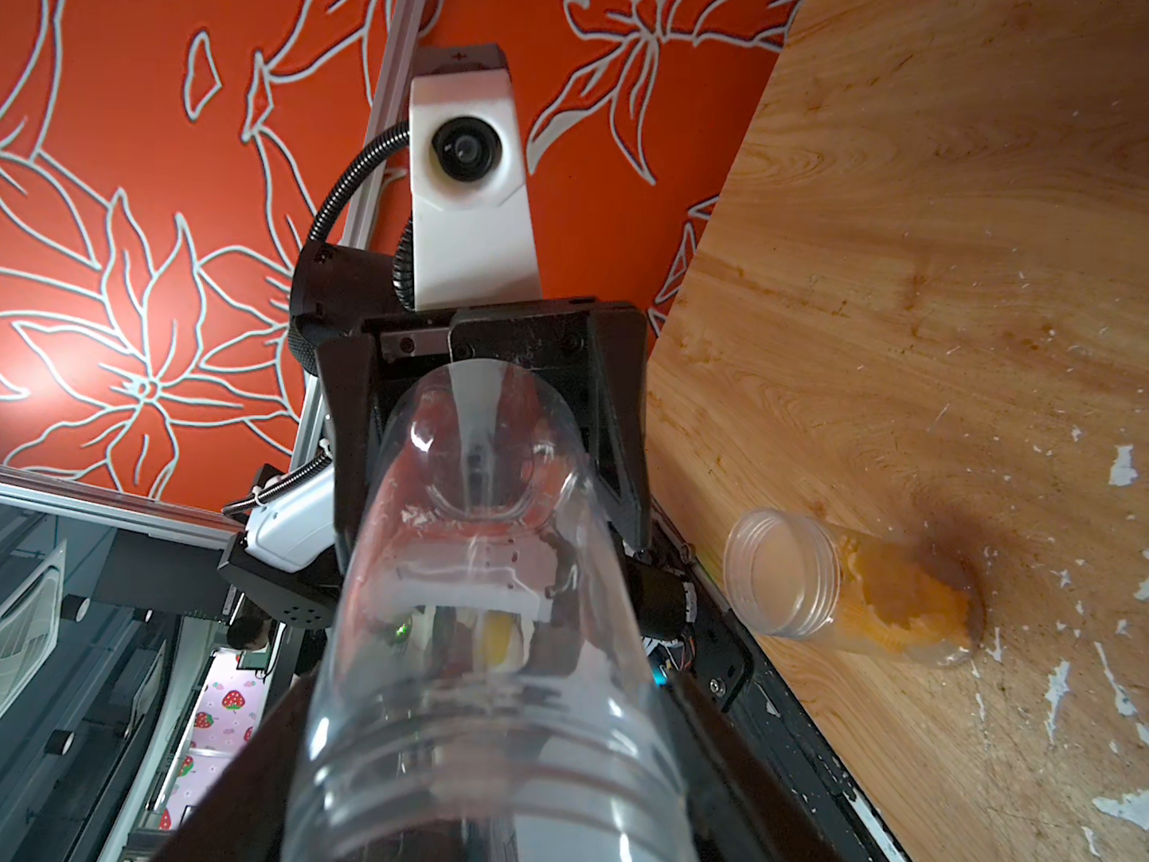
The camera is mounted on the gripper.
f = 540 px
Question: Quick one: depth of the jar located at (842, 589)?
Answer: It's roughly 11.3 inches from the lens.

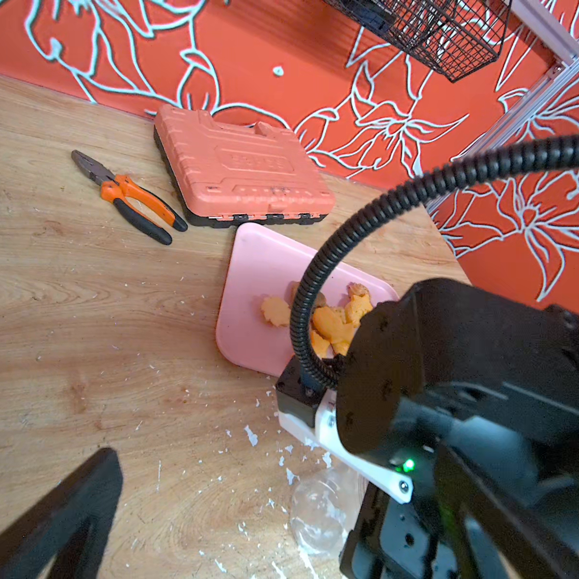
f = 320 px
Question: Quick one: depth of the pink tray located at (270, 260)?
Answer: It's roughly 19.0 inches from the lens.

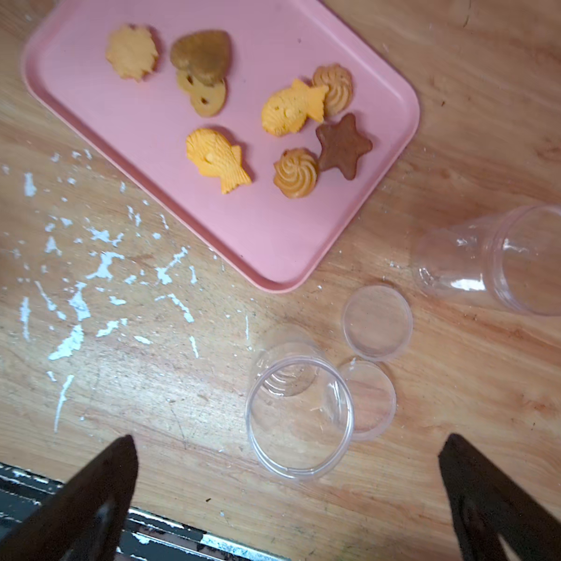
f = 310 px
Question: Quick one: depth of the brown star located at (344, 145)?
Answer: It's roughly 10.9 inches from the lens.

